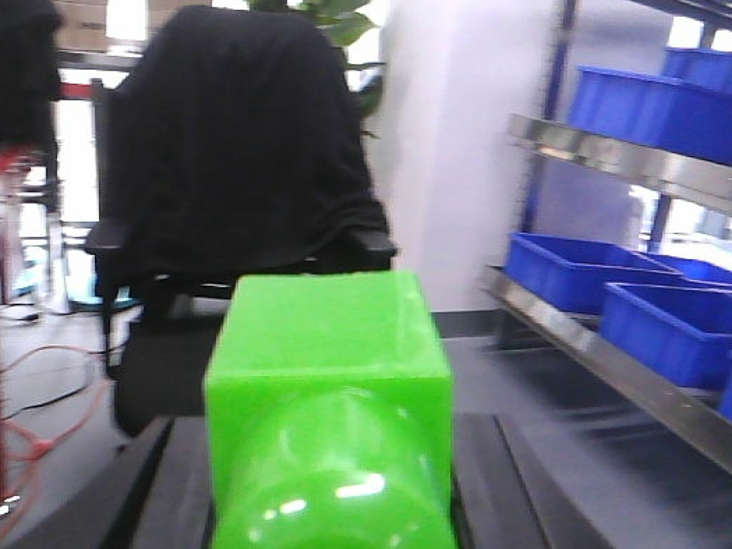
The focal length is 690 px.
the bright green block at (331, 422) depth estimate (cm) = 8.2
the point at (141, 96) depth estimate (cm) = 144.2
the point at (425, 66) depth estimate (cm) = 236.8
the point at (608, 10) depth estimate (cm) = 231.7
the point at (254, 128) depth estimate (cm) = 151.8
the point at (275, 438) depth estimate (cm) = 8.2
